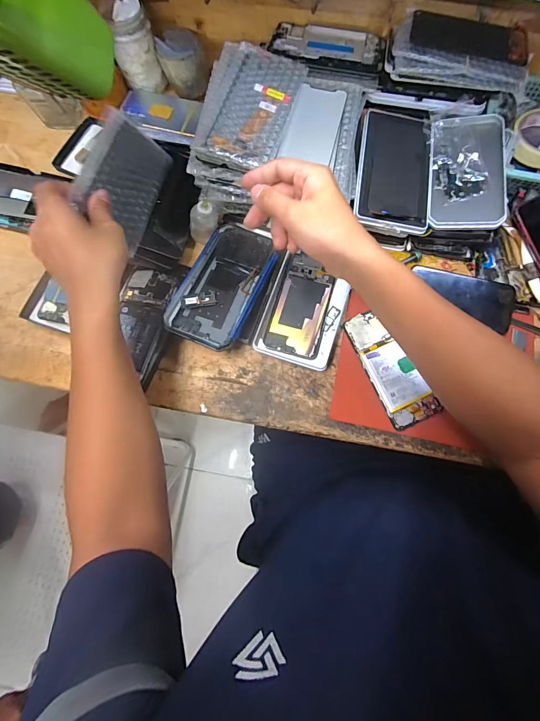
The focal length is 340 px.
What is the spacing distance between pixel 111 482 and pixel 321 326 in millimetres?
282

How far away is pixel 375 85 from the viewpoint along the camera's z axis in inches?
16.59

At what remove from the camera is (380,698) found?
0.23 metres

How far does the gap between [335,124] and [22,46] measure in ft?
1.04

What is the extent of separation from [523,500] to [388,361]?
192mm

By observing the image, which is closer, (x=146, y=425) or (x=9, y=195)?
(x=146, y=425)

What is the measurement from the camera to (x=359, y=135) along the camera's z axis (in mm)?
431

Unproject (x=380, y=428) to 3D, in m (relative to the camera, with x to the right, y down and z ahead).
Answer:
(0.140, 0.079, 0.427)

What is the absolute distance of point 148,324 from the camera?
0.46 m

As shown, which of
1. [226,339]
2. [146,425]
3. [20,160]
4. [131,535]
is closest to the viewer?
[131,535]

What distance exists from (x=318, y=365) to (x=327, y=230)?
194mm

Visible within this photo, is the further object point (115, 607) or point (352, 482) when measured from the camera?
point (352, 482)

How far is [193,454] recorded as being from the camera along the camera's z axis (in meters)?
1.11

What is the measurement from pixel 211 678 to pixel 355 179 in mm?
502

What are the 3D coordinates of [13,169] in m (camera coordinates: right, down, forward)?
(-0.396, -0.305, 0.534)

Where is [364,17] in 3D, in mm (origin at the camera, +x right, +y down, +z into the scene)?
(136, -496, 411)

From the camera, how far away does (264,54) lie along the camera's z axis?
37.1cm

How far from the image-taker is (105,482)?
35.0 cm

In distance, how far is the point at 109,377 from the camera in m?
0.35

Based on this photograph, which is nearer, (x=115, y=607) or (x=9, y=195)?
(x=115, y=607)

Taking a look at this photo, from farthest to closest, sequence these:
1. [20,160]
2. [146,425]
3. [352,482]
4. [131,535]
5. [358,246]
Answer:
[20,160] > [352,482] > [146,425] > [131,535] > [358,246]

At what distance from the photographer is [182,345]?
47.1 cm

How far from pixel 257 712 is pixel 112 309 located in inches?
12.53
